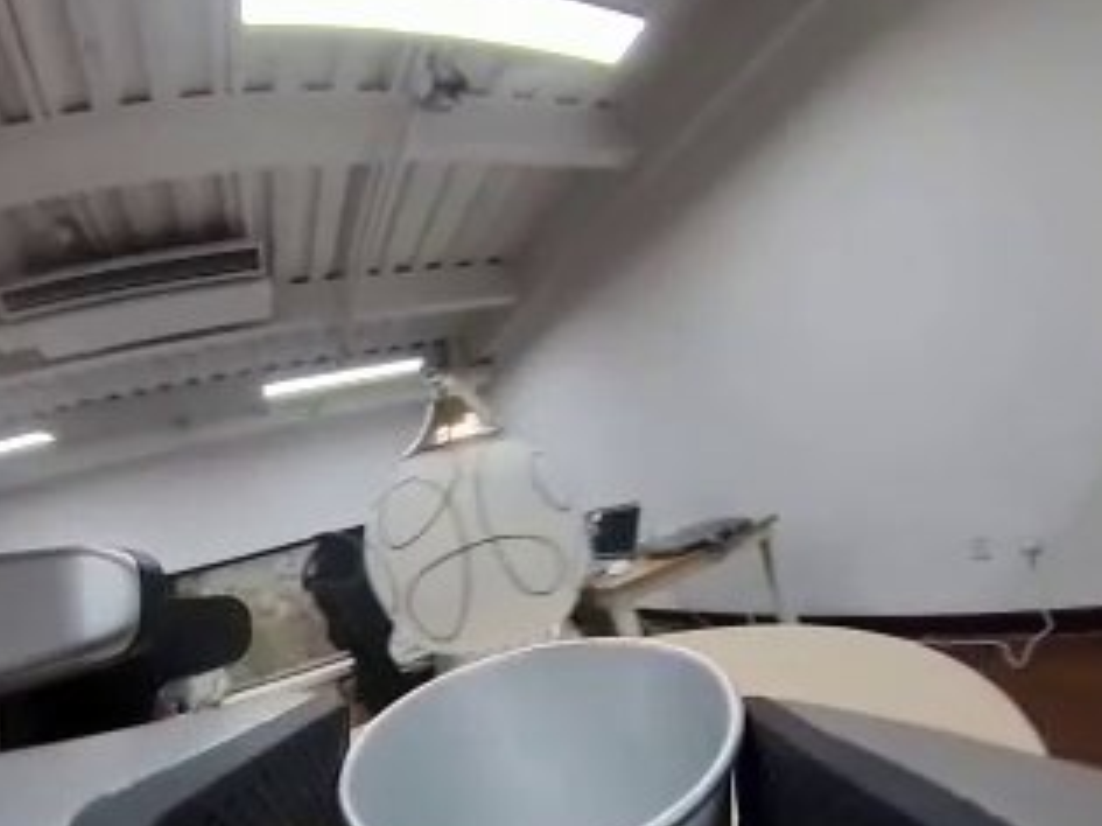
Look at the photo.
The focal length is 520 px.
Give your best guess for how wide the lamp located at 474,551 is. Answer in a sentence.
=> I'd estimate 114 mm.
i need the depth for the lamp located at 474,551
Answer in a sentence.
=> I'd estimate 255 mm.
